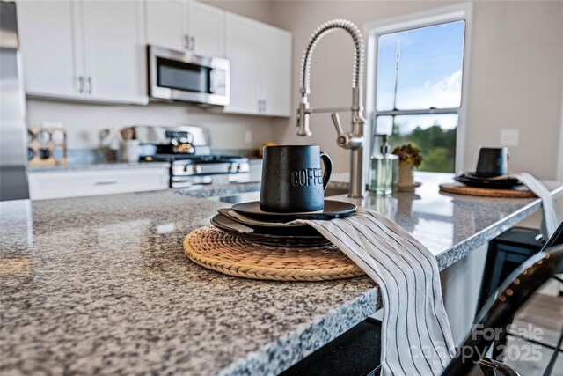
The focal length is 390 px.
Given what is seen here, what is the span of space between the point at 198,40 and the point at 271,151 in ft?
10.8

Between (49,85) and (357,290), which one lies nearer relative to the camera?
(357,290)

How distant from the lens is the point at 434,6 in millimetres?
3371

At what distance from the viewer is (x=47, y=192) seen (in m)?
2.54

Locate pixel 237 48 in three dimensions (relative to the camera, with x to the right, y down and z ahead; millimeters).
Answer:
(-443, -1387, 3865)

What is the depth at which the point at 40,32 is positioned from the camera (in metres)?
2.63

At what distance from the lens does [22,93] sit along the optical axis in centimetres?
240

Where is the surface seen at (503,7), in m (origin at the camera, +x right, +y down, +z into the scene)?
(1.72, -1.40, 3.00)

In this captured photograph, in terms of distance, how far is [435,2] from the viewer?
3363 mm

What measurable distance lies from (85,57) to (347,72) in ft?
7.91

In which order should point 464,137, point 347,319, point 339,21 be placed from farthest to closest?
point 464,137, point 339,21, point 347,319

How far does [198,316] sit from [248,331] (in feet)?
0.19

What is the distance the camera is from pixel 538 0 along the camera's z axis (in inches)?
111

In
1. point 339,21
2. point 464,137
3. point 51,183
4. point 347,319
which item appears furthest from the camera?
point 464,137

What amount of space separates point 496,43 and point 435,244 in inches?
119

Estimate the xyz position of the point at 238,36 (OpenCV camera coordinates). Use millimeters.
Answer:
(-427, -1515, 3879)

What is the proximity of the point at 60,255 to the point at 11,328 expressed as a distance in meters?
0.25

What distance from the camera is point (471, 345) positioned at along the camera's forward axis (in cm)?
49

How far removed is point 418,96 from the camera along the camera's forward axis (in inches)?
143

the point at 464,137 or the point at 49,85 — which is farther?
the point at 464,137

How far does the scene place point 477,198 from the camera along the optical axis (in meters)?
1.29

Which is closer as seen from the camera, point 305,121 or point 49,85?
point 305,121

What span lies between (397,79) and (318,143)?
3.46ft
